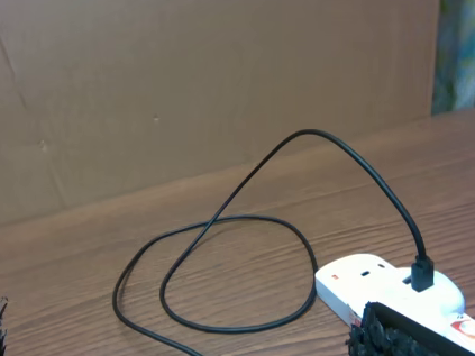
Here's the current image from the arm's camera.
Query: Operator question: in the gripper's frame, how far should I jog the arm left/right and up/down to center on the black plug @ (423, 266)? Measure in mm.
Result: It's 157 mm right and 76 mm down in the gripper's frame.
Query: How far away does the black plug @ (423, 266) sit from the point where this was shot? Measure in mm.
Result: Estimated at 238 mm.
